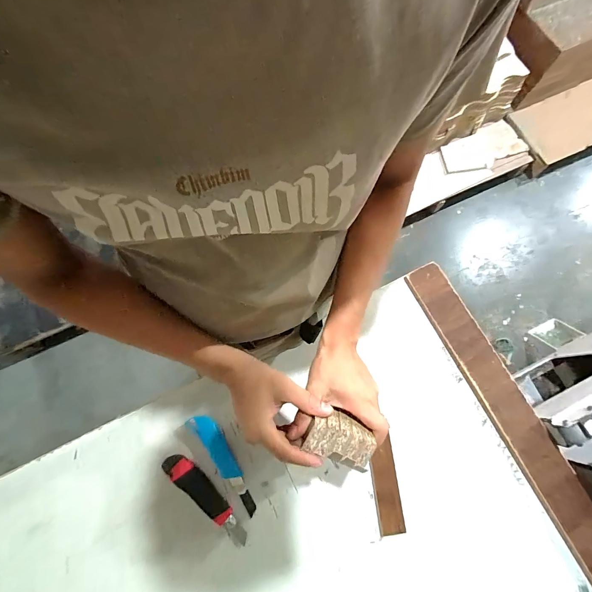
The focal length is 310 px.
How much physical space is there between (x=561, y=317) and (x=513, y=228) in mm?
554

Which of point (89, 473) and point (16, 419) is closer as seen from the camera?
point (89, 473)

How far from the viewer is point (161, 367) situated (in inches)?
62.27

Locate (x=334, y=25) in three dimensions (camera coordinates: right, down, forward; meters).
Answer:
(0.018, -0.128, 0.150)

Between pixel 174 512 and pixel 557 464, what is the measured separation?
634 mm

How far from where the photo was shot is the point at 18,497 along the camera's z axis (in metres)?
0.538

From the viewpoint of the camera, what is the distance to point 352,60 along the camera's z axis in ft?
0.540

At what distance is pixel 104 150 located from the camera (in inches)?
6.69

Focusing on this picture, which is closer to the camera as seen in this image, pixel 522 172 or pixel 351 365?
pixel 351 365

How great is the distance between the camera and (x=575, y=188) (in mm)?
1678

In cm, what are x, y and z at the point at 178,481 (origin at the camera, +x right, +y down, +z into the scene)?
(-19.4, 30.7, 51.7)

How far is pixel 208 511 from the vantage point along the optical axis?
51.0 cm

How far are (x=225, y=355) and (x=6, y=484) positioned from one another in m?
0.497

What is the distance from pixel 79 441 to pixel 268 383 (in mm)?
416

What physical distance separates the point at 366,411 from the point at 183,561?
15.35 inches

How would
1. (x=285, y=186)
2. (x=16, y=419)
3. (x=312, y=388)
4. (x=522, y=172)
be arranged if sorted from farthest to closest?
(x=522, y=172), (x=16, y=419), (x=312, y=388), (x=285, y=186)

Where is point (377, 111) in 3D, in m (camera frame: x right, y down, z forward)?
(0.051, -0.116, 0.197)

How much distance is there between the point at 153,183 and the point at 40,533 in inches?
25.71

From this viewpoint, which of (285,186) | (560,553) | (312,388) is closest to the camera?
(285,186)

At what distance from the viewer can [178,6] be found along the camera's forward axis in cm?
13.4

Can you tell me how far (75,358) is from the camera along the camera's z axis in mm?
1384

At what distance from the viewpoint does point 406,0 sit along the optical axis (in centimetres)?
15.4

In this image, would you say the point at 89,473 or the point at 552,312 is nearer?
the point at 89,473
